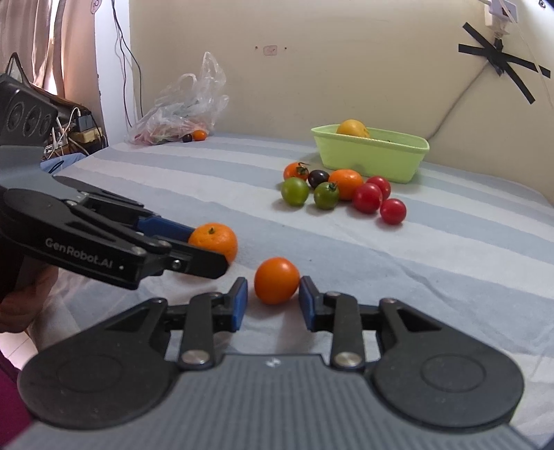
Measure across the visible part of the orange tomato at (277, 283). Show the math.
Actual size ≈ 2.7 cm
Edge pixels: (277, 257), (277, 303)
Size in pixels = 303 - 257 = 46 px
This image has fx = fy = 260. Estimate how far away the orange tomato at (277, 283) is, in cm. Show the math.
Depth = focal length · actual size / size in pixels = 260 · 2.7 / 46 = 15.3 cm
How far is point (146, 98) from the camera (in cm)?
75.5
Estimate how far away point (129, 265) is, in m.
0.103
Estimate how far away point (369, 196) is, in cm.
23.6
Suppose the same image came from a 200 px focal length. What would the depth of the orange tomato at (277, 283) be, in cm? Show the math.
Depth = focal length · actual size / size in pixels = 200 · 2.7 / 46 = 11.7 cm
